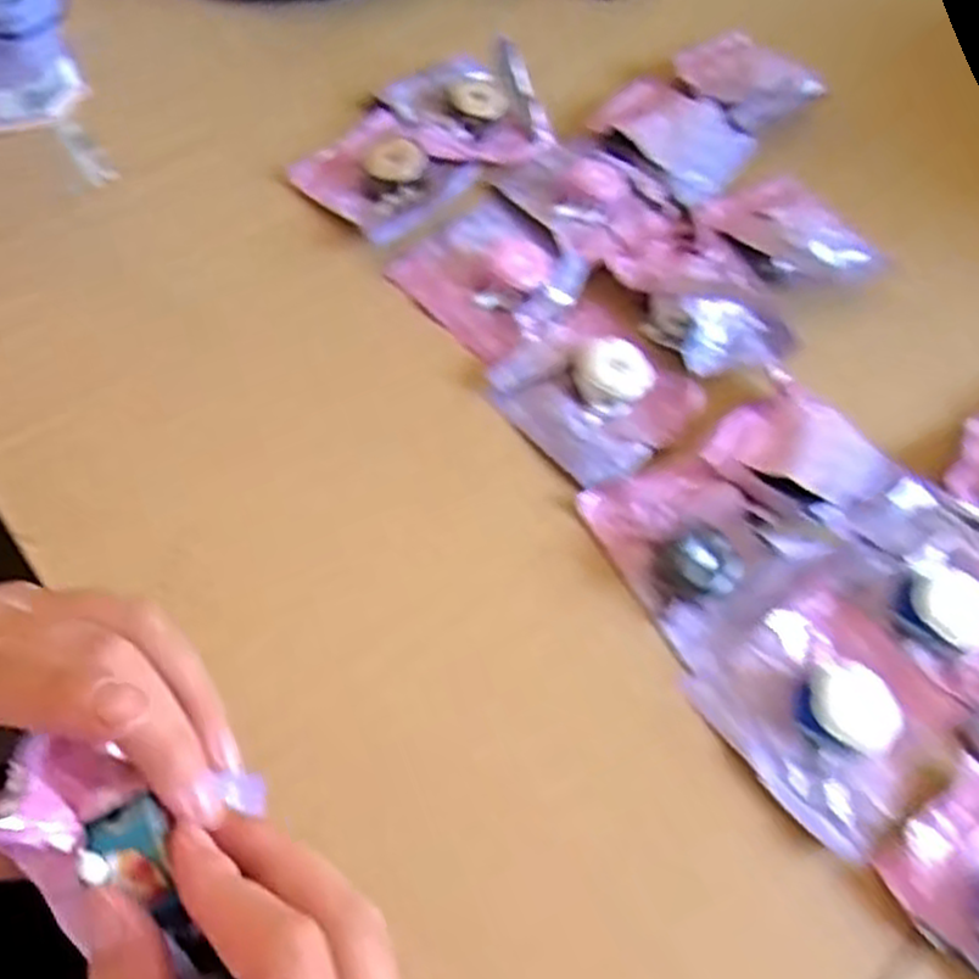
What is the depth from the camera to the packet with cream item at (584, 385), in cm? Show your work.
Edge pixels: (523, 344), (650, 460)
Actual span parallel to the image plane ≈ 8.6 cm
Apparent span = sqrt((650 - 523)^2 + (460 - 344)^2) = 172 px
Focal length ≈ 870 px
Depth = focal length * actual span / apparent span = 870 * 8.6 / 172 = 43.5 cm
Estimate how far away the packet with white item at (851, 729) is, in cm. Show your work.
Edge pixels: (748, 630), (926, 798)
Actual span parallel to the image plane ≈ 10.3 cm
Apparent span = sqrt((926 - 748)^2 + (798 - 630)^2) = 245 px
Depth = focal length * actual span / apparent span = 870 * 10.3 / 245 = 36.6 cm
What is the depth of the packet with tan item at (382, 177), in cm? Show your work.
Edge pixels: (287, 179), (479, 170)
Actual span parallel to the image plane ≈ 10.8 cm
Apparent span = sqrt((479 - 287)^2 + (179 - 170)^2) = 192 px
Depth = focal length * actual span / apparent span = 870 * 10.8 / 192 = 48.9 cm
